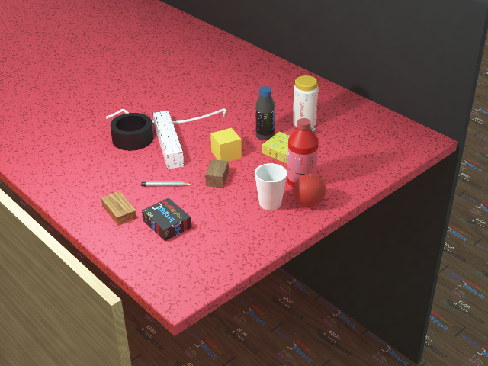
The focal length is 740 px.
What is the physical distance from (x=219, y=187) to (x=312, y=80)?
384 mm

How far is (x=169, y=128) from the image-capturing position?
6.097 feet

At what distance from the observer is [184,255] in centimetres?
154.3

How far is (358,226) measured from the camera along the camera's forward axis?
7.591 ft

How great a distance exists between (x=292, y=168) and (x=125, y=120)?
482 millimetres

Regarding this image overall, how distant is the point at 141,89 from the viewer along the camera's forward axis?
2.108 meters

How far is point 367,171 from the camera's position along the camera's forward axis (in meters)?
1.778

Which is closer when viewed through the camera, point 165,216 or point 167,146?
point 165,216

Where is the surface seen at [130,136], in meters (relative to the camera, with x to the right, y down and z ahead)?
(-0.281, -0.116, 1.833)

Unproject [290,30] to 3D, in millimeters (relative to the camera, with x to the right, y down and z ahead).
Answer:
(136, -450, 2173)

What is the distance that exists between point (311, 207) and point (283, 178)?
10.8cm

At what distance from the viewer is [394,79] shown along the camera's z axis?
6.394 feet

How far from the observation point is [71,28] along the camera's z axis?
2.441 meters

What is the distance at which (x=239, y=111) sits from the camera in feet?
6.579

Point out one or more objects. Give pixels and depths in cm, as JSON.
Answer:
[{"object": "box", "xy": [168, 139], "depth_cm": 181.6}, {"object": "jar", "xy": [305, 99], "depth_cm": 187.1}]

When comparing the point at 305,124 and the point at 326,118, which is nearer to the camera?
the point at 305,124

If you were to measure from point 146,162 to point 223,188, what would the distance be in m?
0.224

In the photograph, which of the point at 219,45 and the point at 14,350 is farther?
the point at 219,45
